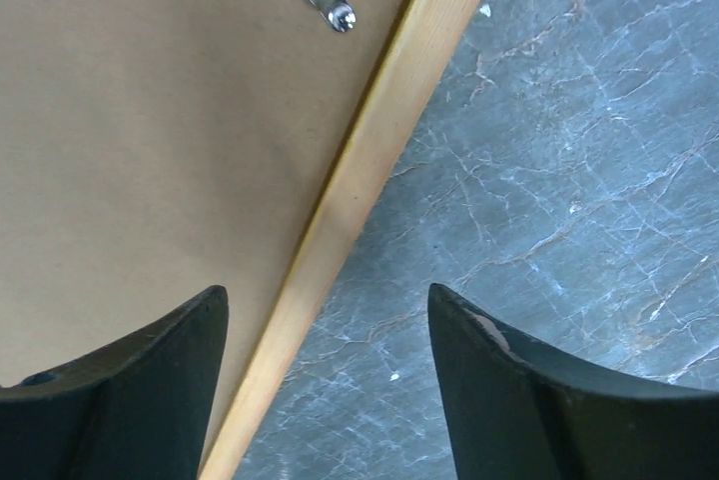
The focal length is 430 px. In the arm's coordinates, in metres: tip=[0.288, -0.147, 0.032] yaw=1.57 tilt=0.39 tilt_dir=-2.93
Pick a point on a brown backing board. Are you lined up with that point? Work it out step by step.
Brown backing board: pixel (123, 127)
Spot straight below the gripper: (328, 281)
Offset right in the image: about -0.072 m
Offset up in the image: about 0.052 m
Image right, in the arm's axes = (cos(yaw), sin(yaw)) = (cos(1.57), sin(1.57)) = (0.001, 1.000)
Image up, in the arm's axes = (-sin(yaw), cos(yaw)) = (-1.000, 0.001)
Move = offset right * image right + offset up * image up = -0.072 * (0.001, 1.000) + 0.052 * (-1.000, 0.001) = (-0.052, -0.072) m
Target = tip + move = (0.288, -0.147) + (-0.052, -0.072) = (0.236, -0.219) m
Length of the move = sqrt((-0.052)^2 + (-0.072)^2) = 0.089 m
Lined up (within 0.02 m)? 0.089 >= 0.02, so no
